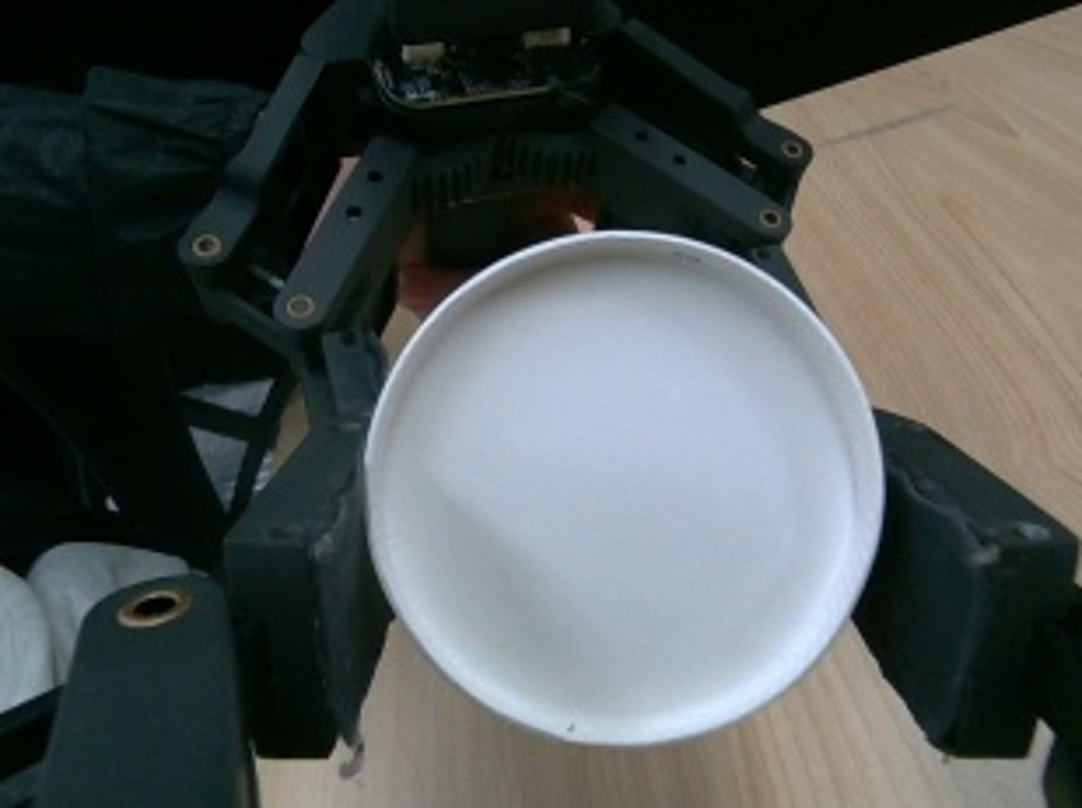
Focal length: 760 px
required jaw opening for the white paper cup at x=628, y=463	0.054 metres
the white paper cup at x=628, y=463 z distance from camera	0.083 metres
